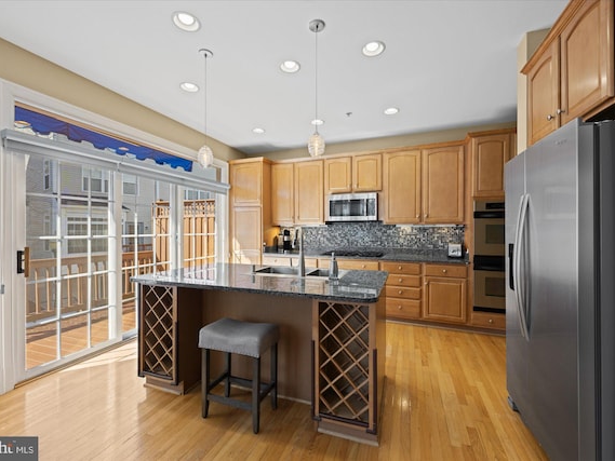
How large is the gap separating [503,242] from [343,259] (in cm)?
190

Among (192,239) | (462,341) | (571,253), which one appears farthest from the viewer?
(192,239)

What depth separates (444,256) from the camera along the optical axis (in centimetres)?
397

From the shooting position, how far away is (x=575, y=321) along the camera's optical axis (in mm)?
1247

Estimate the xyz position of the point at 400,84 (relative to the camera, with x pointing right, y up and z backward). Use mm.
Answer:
(893, 1400, -2880)

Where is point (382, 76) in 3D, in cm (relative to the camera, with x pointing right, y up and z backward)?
(68, 140, -272)

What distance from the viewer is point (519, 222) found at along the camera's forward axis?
1716 millimetres

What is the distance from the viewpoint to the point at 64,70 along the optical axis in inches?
101

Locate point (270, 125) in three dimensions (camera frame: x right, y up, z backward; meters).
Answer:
(-0.49, 1.39, -4.00)

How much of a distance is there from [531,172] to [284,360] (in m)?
1.96

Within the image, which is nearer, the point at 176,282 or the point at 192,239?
the point at 176,282

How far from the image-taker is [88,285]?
9.55ft

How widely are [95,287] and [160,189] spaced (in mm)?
1297

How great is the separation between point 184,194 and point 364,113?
2.51m

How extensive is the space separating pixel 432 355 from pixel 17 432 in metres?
3.19

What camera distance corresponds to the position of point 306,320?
2142 millimetres

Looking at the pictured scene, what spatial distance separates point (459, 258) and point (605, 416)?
2732 mm

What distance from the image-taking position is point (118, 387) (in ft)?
7.69

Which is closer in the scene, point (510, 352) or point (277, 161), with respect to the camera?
point (510, 352)

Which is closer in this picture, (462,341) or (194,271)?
(194,271)

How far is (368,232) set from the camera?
465 cm

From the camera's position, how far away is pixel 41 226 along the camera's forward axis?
2526 millimetres

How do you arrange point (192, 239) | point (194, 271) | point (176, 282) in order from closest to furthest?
point (176, 282), point (194, 271), point (192, 239)
